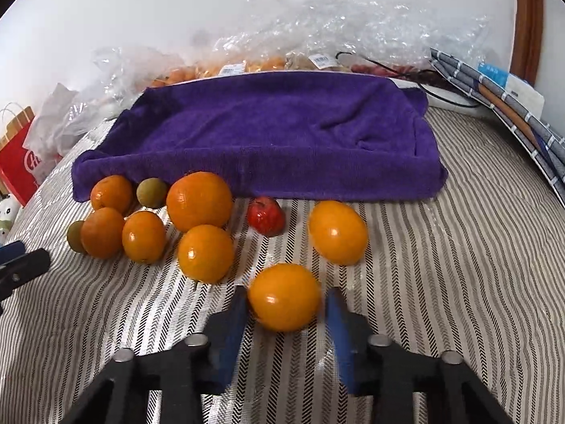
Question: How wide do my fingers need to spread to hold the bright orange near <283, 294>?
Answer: about 3.3 cm

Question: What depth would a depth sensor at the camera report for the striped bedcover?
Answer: about 12.5 cm

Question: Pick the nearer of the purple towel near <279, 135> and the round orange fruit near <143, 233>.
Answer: the round orange fruit

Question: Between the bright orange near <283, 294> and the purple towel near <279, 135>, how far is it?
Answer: about 17.2 cm

